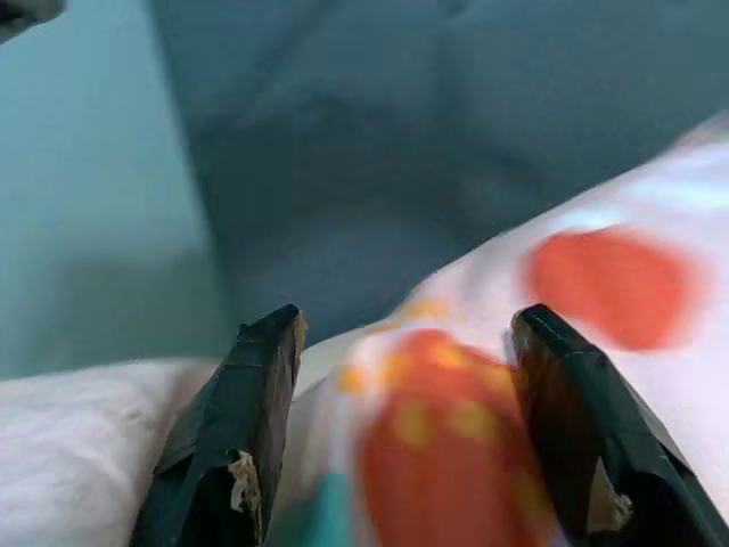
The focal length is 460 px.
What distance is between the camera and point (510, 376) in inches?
4.11

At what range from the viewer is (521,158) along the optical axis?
0.392 m

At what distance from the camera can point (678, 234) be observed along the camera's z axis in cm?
11.8

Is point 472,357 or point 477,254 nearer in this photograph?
point 472,357

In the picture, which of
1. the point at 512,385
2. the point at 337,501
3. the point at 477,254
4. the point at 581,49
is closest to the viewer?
the point at 337,501

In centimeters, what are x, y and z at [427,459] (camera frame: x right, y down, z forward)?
(1.2, 3.4, 8.4)

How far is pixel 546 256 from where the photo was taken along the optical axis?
122 mm

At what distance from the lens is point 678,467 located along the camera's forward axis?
0.065m

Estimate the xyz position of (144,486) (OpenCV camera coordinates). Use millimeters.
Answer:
(-36, 35, 76)

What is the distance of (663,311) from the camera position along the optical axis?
10.3cm

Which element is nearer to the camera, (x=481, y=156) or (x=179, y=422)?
(x=179, y=422)

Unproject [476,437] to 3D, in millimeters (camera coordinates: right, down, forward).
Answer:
(22, 32, 89)

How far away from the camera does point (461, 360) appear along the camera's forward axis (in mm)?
106

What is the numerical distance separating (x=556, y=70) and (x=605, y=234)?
0.288 m

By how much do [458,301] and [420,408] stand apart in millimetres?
41

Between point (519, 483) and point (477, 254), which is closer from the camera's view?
point (519, 483)

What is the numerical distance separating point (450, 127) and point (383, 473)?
1.061 ft

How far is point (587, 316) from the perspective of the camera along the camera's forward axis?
0.110 m

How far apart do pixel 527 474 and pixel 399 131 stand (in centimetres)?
30.6

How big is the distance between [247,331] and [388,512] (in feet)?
0.137

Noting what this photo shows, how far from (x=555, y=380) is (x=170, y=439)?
0.066 metres

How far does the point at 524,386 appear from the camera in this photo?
98 mm

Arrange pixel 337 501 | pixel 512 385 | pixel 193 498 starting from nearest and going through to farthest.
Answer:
pixel 193 498, pixel 337 501, pixel 512 385
